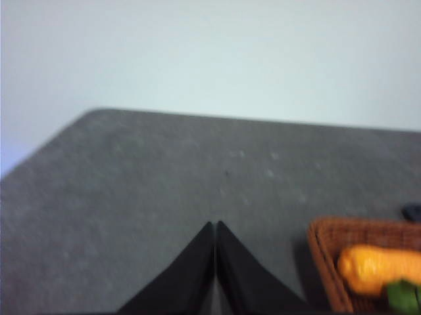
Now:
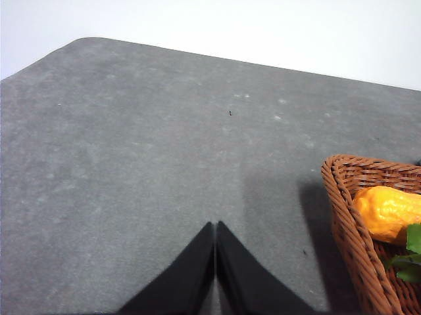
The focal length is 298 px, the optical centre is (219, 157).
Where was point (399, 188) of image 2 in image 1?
[380, 243]
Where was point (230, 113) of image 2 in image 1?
[226, 174]
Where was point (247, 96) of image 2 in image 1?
[241, 154]
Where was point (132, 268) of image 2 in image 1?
out of view
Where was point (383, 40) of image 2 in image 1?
[364, 89]
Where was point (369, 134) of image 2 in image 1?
[358, 183]
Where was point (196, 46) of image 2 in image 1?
[193, 109]
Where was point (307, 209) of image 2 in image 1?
[301, 267]
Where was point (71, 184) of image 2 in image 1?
[84, 262]
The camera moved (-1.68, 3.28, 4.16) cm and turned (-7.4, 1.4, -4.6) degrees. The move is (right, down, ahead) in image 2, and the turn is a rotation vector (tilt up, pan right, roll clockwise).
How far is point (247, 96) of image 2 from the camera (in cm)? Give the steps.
In image 1: (241, 154)
Lens distortion: small
Without the rotation = (241, 154) rotated by (7.4, -1.4, 4.6) degrees = (236, 117)
Parallax in y = 117 − 96 = 21 px
Pixels from centre = 117 − 157 = -40 px
Depth = (focal length × move down − pixels from centre × move ahead) / parallax = (298 × 3.28 − (-40) × 4.16) / 21 = (977.44 − (-166.4)) / 21 = 1143.84 / 21 = 54.5 cm
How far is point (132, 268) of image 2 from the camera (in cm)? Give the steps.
In image 1: out of view, so can't triangulate
Depth by eye ≈ 23.2 cm
